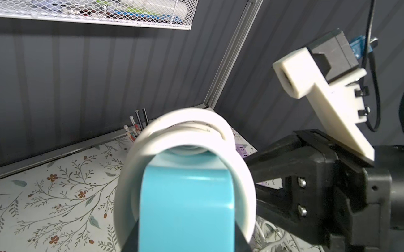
Q: Pixel 92,139 vs pixel 344,51: is the first one farther from the camera? Write 1 for yes and 0 for no.
A: 1
Q: Is the gap between the camera and pixel 342,160 smaller than 100 millimetres? Write 1 for yes and 0 for no.
A: 0
Q: I need to know which is nearer the camera, pixel 320,96 or pixel 236,112.
A: pixel 320,96
